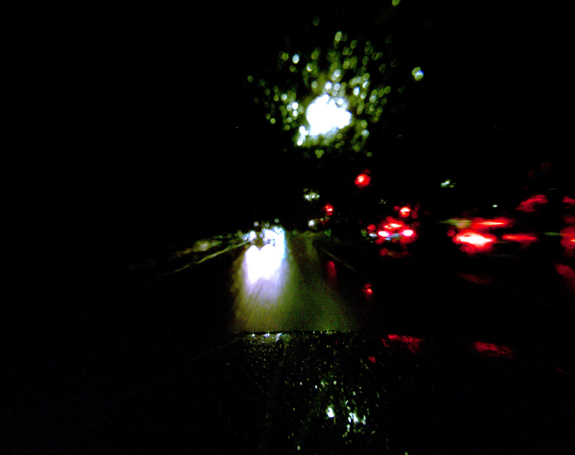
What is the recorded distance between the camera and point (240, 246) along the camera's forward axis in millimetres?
17946

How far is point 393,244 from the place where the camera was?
38.5ft

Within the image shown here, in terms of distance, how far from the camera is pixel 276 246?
17.1 metres

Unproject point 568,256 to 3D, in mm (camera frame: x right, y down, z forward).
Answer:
(8724, 829, 6286)

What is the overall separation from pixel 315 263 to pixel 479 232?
5517 mm

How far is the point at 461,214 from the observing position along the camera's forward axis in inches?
2387

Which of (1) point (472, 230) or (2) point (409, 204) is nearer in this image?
(1) point (472, 230)

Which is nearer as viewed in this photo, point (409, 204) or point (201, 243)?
point (201, 243)

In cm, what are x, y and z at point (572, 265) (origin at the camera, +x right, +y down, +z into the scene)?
(869, 110, 618)

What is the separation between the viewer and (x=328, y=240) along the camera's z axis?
18182 millimetres

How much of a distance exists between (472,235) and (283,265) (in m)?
6.58

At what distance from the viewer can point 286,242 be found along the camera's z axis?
68.6 ft

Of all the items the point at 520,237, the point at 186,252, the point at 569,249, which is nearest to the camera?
the point at 520,237

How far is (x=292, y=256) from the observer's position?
10958mm

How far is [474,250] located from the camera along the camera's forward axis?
6025 millimetres

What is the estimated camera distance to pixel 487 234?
6.06 m

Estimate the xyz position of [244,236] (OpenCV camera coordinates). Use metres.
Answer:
(-5.67, 0.87, 26.13)

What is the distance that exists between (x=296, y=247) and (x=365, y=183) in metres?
12.0

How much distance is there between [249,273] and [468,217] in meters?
73.1

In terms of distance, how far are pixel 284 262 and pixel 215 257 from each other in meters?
5.03

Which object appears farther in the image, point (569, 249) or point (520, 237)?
point (569, 249)

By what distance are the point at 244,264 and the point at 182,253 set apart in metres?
3.67

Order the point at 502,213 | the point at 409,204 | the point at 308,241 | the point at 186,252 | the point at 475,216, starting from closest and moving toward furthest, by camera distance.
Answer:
1. the point at 186,252
2. the point at 308,241
3. the point at 409,204
4. the point at 502,213
5. the point at 475,216
